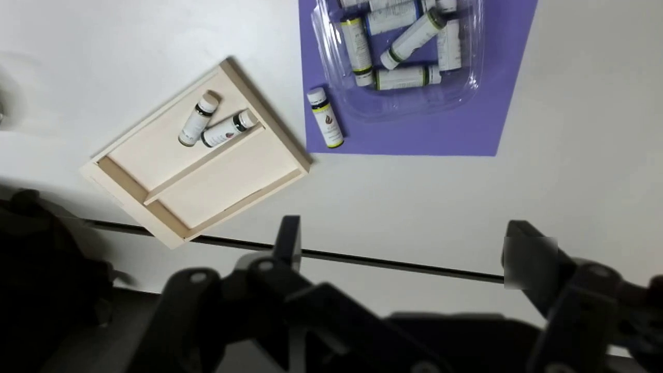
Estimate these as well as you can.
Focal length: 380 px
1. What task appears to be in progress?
Sorting small vials between containers
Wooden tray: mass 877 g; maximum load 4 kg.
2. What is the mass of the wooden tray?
877 g
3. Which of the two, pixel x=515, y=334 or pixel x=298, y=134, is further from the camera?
pixel x=298, y=134
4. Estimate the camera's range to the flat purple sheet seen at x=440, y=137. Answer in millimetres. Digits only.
509
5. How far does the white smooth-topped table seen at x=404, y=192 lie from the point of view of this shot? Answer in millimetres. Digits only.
566
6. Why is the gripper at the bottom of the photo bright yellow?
The gripper is not bright yellow; it is black.
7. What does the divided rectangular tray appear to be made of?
It appears to be made of light-coloured wood.
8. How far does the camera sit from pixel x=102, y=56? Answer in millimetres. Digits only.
477
